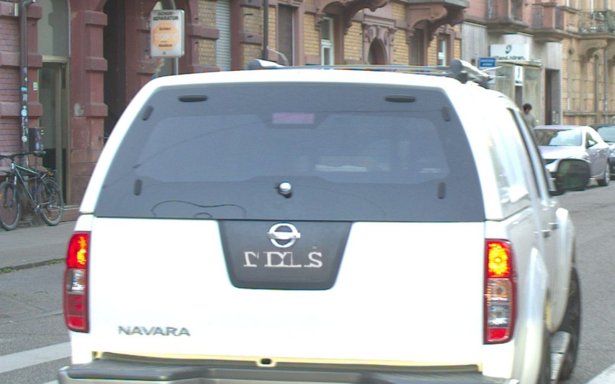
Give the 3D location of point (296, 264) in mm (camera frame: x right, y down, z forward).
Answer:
(-39, 258, 6210)

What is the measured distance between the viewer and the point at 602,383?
10.3 meters

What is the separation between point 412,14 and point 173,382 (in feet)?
115

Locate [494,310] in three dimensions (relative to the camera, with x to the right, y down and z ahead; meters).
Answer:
(0.66, 0.42, 6.07)

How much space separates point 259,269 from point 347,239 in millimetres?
335

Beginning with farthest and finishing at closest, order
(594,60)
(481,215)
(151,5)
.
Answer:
(594,60) → (151,5) → (481,215)

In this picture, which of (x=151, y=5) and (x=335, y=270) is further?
(x=151, y=5)

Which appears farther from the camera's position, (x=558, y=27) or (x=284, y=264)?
(x=558, y=27)

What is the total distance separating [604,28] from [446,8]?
23.0m

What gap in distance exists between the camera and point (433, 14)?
41665 mm

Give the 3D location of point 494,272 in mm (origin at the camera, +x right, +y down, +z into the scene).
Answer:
(665, 285, 6091)

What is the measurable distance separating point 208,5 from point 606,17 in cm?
3690

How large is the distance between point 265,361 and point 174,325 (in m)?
0.36

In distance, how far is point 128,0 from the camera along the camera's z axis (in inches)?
1089

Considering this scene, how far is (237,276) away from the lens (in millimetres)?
6314

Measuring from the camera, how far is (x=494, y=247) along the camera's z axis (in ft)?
20.0

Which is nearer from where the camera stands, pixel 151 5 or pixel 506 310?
pixel 506 310

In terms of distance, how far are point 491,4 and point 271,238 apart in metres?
42.5

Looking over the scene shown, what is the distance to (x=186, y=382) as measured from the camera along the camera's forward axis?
625cm

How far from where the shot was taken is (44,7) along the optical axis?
78.9 ft

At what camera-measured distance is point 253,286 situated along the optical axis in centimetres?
622

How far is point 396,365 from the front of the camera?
6.18m

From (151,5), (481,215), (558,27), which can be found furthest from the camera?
(558,27)
